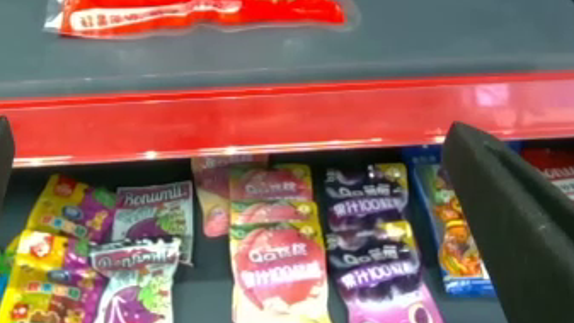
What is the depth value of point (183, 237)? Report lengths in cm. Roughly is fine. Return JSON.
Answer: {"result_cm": 71}
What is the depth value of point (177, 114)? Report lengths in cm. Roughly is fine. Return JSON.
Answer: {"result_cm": 31}
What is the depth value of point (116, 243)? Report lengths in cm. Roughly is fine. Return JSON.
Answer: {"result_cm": 68}
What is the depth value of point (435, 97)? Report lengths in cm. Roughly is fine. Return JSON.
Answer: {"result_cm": 35}
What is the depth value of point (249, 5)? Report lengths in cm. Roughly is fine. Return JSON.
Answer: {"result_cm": 35}
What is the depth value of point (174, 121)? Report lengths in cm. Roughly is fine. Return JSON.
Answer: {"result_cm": 32}
